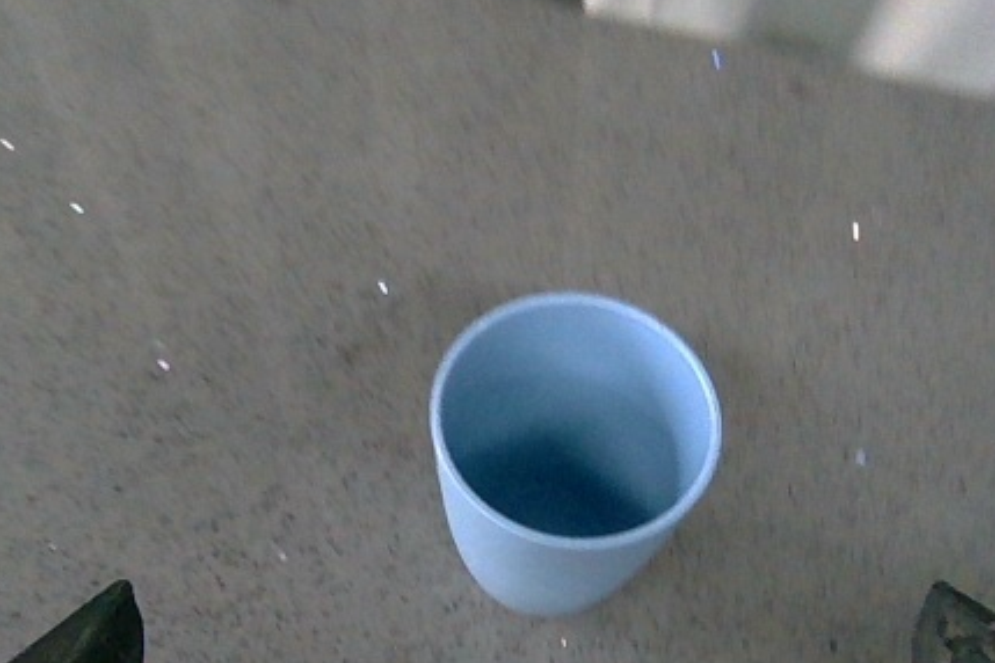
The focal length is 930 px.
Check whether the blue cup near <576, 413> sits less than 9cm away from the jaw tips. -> No
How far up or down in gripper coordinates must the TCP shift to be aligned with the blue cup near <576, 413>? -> Down by 8.4cm
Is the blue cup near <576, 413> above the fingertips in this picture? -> Yes
